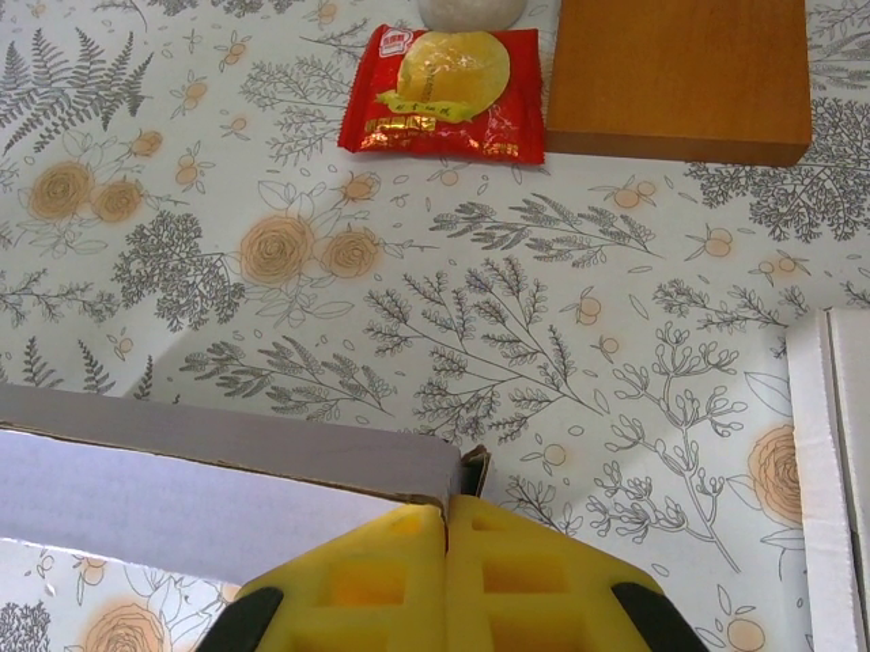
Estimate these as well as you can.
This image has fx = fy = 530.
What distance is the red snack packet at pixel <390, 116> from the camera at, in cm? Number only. 27.6
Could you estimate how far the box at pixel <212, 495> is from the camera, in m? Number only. 0.094
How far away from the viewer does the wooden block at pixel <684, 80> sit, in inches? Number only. 10.1
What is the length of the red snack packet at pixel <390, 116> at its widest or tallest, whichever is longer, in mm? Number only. 101
